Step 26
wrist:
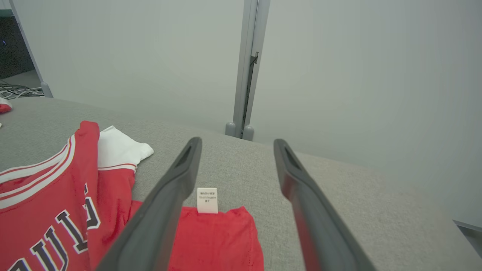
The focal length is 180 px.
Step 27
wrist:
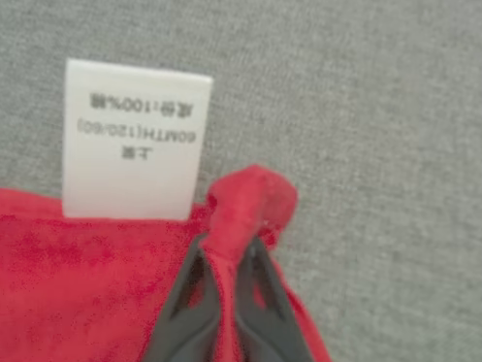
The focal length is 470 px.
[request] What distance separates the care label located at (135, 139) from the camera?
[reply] The depth is 8.6 centimeters.
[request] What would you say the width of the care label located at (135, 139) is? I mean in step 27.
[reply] Around 2.5 centimeters across.
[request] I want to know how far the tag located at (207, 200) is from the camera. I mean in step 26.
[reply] Depth: 22.5 centimeters.
